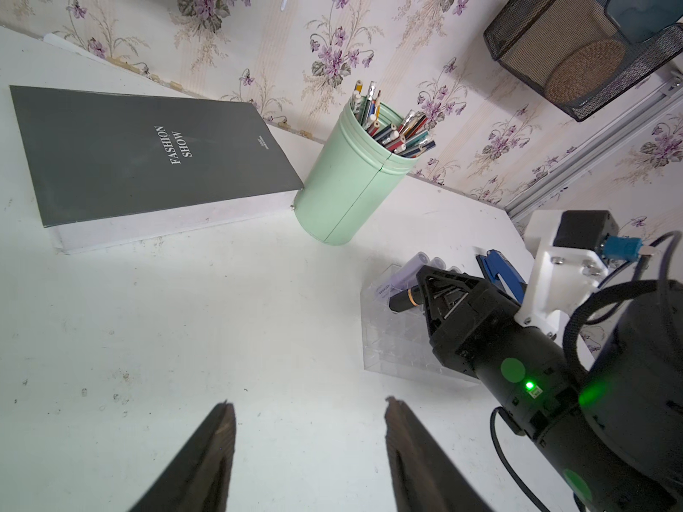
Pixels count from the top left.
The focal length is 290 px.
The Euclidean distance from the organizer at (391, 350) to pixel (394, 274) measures 93 millimeters.
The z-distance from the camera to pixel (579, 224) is 223 millimeters.
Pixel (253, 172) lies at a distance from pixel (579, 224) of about 320 millimeters.
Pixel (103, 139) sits 269 millimeters from the camera.
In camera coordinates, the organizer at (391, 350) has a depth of 371 millimeters.
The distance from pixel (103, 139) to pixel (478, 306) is 378 millimeters.
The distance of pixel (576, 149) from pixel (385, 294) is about 734 millimeters.
